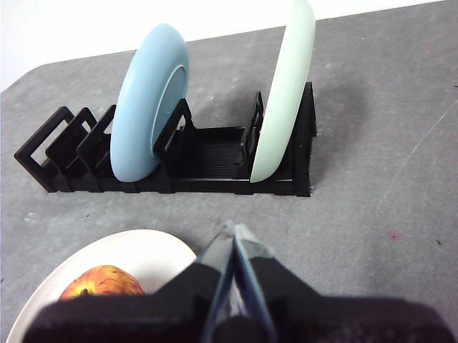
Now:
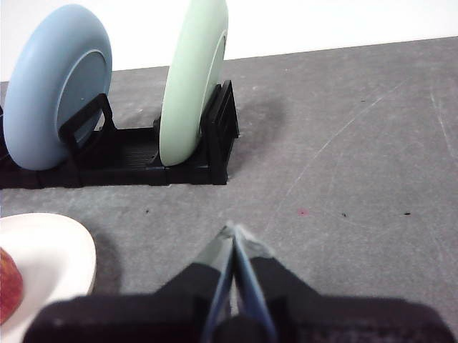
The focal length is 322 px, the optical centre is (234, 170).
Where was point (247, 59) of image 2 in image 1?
[317, 23]
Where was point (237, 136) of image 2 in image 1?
[316, 135]
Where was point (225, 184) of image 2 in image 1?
[309, 196]
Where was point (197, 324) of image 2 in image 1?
on the gripper
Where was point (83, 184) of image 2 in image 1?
[174, 190]
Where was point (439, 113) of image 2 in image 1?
out of view
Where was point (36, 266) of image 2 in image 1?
[153, 278]
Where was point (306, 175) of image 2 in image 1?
[395, 189]
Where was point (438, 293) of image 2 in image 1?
out of view
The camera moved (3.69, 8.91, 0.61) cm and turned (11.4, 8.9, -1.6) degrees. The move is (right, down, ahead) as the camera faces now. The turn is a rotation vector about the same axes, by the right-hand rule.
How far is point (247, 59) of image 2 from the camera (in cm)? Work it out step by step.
Match in image 1: (317, 23)
Lens distortion: small
Corrected for the turn = (317, 23) rotated by (-11.4, -8.9, 1.6) degrees = (264, 99)
Parallax in y = 99 - 59 = 40 px
Pixels from centre = 99 - 170 = -71 px
Depth = (focal length * move down - pixels from centre * move ahead) / parallax = (322 * 8.91 - (-71) * 0.61) / 40 = (2869.02 - (-43.31)) / 40 = 2912.33 / 40 = 72.8 cm
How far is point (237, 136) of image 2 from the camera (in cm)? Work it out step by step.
Match in image 1: (316, 135)
Lens distortion: small
Corrected for the turn = (316, 135) rotated by (-11.4, -8.9, 1.6) degrees = (264, 201)
Parallax in y = 201 - 136 = 65 px
Pixels from centre = 201 - 170 = 31 px
Depth = (focal length * move down - pixels from centre * move ahead) / parallax = (322 * 8.91 - 31 * 0.61) / 65 = (2869.02 - 18.91) / 65 = 2850.11 / 65 = 43.8 cm
